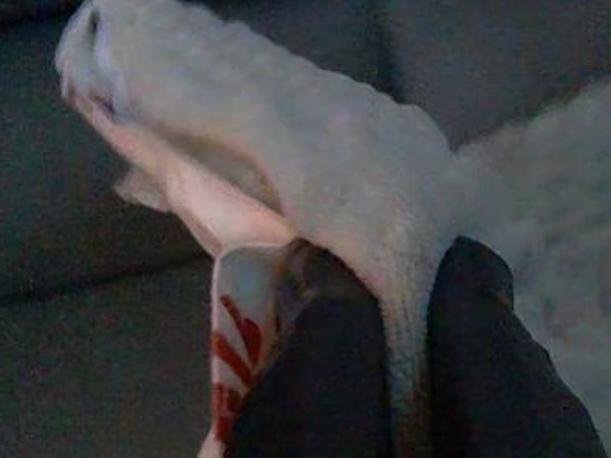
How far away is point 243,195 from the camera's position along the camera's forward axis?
0.359ft

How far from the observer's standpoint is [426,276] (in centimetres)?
7.5

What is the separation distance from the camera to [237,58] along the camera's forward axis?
0.480ft

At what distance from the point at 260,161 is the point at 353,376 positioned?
0.167 feet

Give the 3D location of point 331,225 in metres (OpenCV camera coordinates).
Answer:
(0.003, 0.000, 0.080)

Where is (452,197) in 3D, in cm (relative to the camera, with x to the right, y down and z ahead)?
(2.1, -0.4, 8.9)

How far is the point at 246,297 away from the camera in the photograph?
95 mm

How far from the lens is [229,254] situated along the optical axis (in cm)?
9.8

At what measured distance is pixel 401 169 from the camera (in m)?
0.09

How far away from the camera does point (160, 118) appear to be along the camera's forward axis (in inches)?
5.35

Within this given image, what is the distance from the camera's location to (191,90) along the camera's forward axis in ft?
0.44

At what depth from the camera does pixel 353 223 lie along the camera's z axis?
79 millimetres

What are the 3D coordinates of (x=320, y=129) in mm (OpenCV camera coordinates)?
(3, -16, 101)

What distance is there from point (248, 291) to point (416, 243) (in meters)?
0.03

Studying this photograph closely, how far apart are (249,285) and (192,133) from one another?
0.142ft
